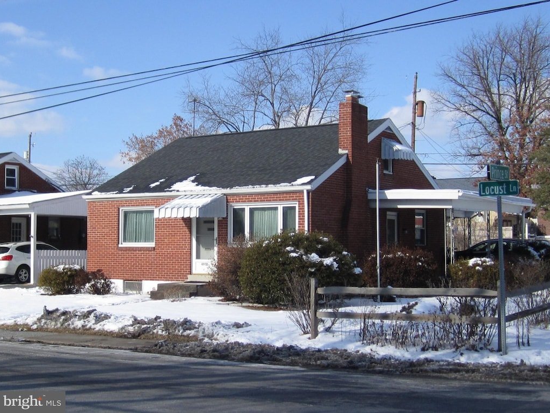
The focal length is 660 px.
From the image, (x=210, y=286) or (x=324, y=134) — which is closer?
(x=210, y=286)

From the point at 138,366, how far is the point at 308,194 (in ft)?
30.9

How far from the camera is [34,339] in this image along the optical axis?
13002mm

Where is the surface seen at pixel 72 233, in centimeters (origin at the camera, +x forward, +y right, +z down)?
(3158, -971, 127)

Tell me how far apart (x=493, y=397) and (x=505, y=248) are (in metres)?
17.1

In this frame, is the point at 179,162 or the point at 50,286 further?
the point at 179,162

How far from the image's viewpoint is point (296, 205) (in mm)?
18640

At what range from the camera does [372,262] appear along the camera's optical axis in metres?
18.5

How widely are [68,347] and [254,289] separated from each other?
492cm

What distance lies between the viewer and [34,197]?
2799 centimetres

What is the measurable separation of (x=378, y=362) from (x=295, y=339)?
202 centimetres

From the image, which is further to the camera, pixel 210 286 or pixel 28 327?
pixel 210 286

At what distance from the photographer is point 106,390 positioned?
809 centimetres

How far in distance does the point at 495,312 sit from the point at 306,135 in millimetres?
13332

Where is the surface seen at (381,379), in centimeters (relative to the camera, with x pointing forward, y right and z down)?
(908, 147, 238)

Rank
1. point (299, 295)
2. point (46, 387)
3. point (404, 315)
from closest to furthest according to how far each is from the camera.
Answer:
point (46, 387), point (404, 315), point (299, 295)

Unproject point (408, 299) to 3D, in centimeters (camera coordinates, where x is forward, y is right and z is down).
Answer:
(1740, 353, 244)

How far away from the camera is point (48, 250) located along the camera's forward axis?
24.3 meters

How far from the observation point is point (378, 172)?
16796 millimetres

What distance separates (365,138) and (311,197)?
12.0ft

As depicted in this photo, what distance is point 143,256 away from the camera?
837 inches

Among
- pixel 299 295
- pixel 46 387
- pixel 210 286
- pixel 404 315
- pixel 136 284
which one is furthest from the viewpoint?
pixel 136 284

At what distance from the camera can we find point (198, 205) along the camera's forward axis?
18657mm
